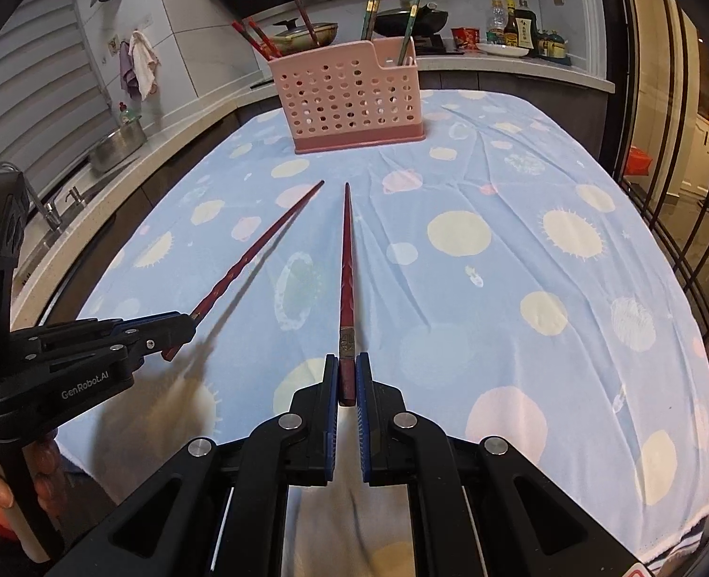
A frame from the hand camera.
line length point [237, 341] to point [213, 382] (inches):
1.3
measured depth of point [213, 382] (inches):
6.6
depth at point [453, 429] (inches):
5.0
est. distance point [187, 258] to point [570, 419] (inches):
13.5
